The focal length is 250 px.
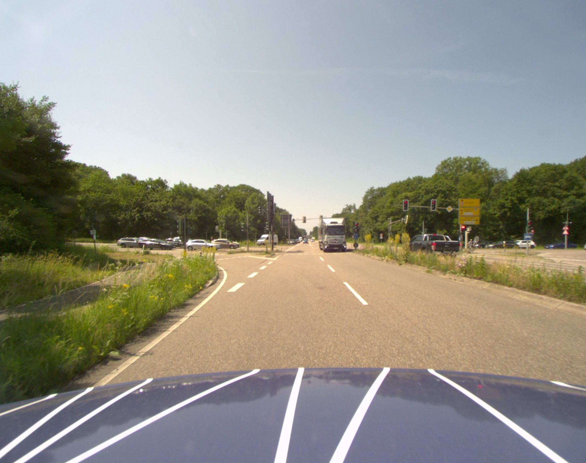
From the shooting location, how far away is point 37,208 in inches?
618

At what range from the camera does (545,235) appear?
189 ft

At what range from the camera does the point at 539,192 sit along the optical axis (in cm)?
5497

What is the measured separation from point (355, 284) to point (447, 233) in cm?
6055

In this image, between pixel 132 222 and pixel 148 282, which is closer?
pixel 148 282

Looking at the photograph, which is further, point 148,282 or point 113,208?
point 113,208

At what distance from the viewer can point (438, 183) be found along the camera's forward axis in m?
58.8

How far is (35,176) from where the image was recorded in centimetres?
1561

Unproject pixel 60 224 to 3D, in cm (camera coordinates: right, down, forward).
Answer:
(-1499, -39, 1693)

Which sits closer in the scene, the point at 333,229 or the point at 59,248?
the point at 59,248

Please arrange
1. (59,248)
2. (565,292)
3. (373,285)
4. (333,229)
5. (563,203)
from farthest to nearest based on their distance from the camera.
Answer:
(563,203)
(333,229)
(59,248)
(373,285)
(565,292)

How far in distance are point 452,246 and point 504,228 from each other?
197 ft

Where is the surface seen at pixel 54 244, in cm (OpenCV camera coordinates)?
(-1473, 84, 1619)

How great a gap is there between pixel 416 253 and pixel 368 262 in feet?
9.84

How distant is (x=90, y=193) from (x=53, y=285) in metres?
58.9

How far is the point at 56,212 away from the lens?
16277 millimetres

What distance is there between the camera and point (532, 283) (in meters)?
5.60

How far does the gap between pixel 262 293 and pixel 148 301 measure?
3190 mm

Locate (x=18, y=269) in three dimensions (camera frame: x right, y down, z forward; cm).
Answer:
(-923, 131, 881)

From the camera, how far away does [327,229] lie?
2906 cm

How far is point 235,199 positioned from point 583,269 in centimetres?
7603

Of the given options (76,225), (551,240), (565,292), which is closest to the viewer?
(565,292)

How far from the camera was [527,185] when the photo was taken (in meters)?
55.8
